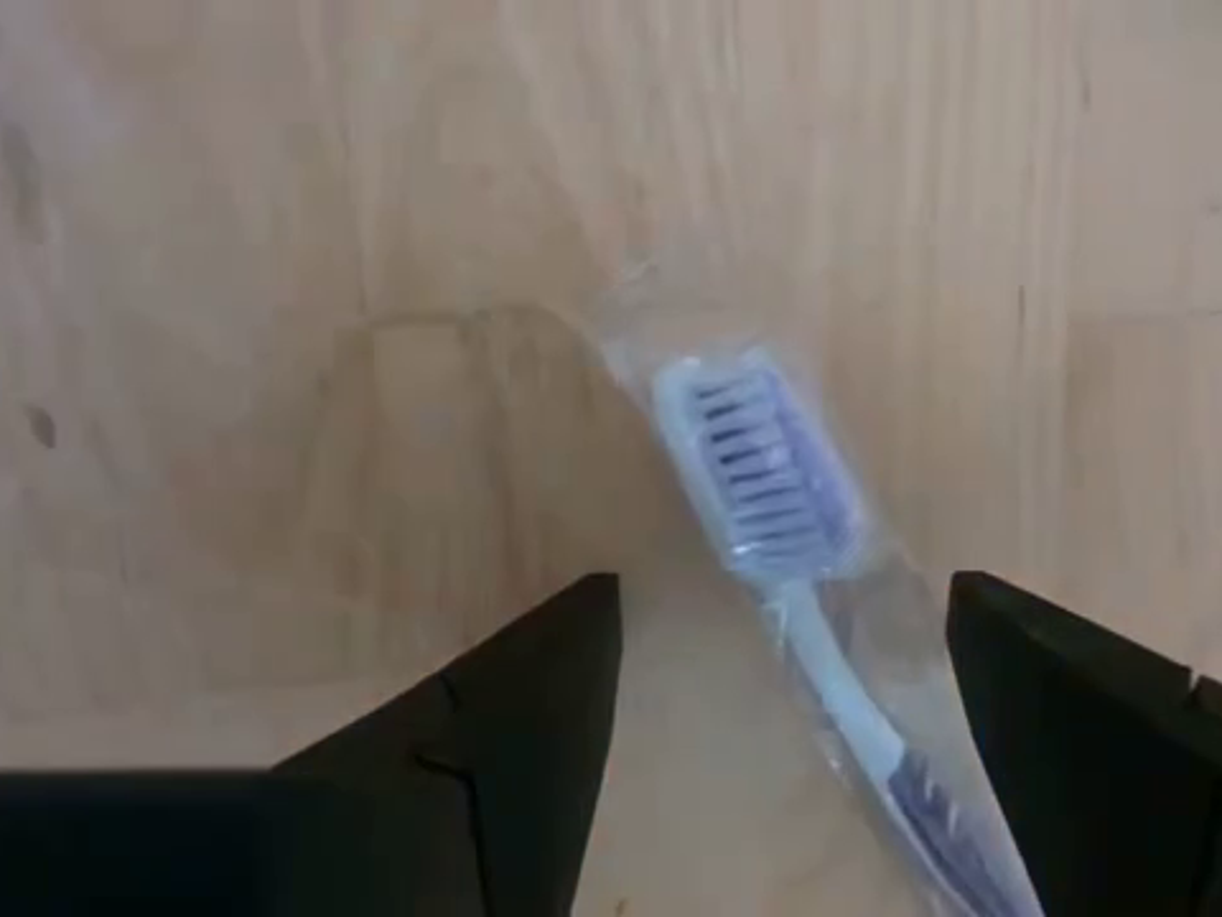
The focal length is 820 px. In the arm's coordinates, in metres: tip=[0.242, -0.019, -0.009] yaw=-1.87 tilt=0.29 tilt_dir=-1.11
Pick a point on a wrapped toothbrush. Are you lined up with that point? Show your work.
Wrapped toothbrush: pixel (762, 497)
Going straight down, the gripper lands at: (783, 600)
Gap right in the picture: about -0.003 m
Gap up in the picture: about 0.015 m
Picture right, in the arm's axes = (cos(yaw), sin(yaw)) = (cos(-1.87), sin(-1.87)) = (-0.295, -0.956)
Picture up, in the arm's axes = (-sin(yaw), cos(yaw)) = (0.956, -0.295)
Move = gap right * picture right + gap up * picture up = -0.003 * (-0.295, -0.956) + 0.015 * (0.956, -0.295) = (0.015, -0.002) m
Target = tip + move = (0.242, -0.019) + (0.015, -0.002) = (0.257, -0.021) m
Length of the move = sqrt(0.015^2 + (-0.002)^2) = 0.015 m
Lined up (within 0.02 m)? 0.015 < 0.02, so yes
